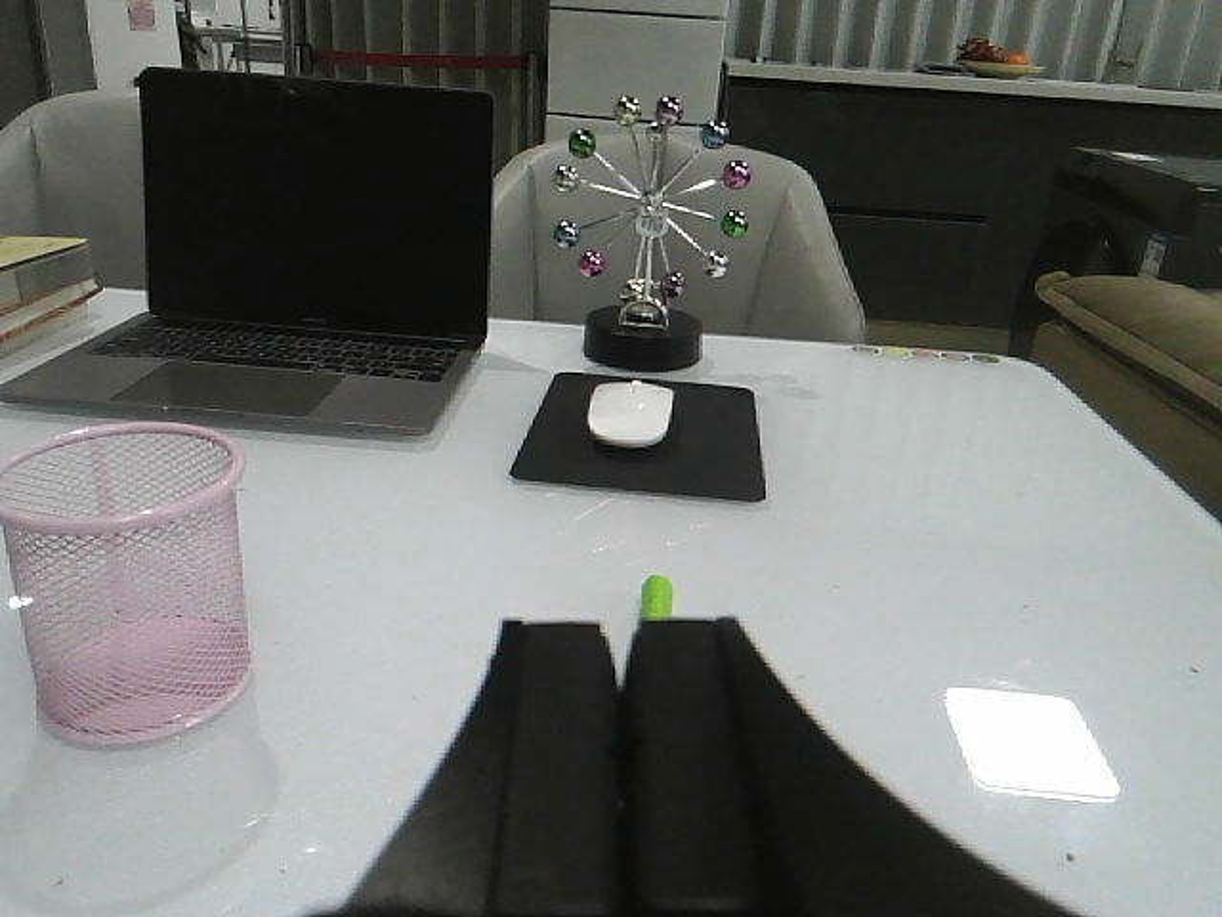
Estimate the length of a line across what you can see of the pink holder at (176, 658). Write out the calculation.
Actual span ≈ 12.7 cm
Edges: (120, 425), (129, 742)
Apparent span = sqrt((129 - 120)^2 + (742 - 425)^2) = 317 px
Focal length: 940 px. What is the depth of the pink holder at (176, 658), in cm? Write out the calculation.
Depth = focal length * actual span / apparent span = 940 * 12.7 / 317 = 37.7 cm
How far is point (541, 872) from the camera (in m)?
0.076
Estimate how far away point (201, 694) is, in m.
0.370
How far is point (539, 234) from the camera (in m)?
1.061
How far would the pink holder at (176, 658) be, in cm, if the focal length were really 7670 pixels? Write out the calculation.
Depth = focal length * actual span / apparent span = 7670 * 12.7 / 317 = 307.3 cm
